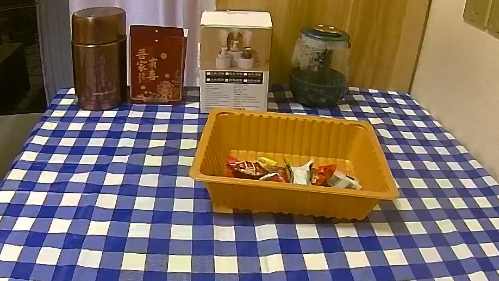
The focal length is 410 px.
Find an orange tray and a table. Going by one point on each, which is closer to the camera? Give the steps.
Orange tray: pixel (292, 195), depth ≈ 52.6 cm
Table: pixel (167, 260), depth ≈ 46.9 cm
Compare the depths: 46.9 < 52.6
Closer to the camera: table
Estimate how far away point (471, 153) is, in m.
0.757
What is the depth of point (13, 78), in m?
0.876
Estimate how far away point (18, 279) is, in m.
0.404
